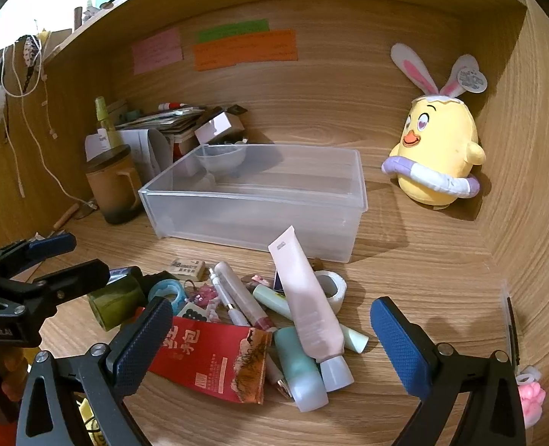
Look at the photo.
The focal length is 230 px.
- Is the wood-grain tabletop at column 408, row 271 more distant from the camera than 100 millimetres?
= Yes.
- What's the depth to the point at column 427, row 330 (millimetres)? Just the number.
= 165
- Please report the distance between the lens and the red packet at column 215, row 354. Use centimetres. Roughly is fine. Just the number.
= 14
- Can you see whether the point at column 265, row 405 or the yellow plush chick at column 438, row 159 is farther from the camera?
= yellow plush chick at column 438, row 159
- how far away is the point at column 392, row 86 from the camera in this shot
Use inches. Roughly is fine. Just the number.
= 13
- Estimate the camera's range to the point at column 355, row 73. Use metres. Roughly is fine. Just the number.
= 0.34
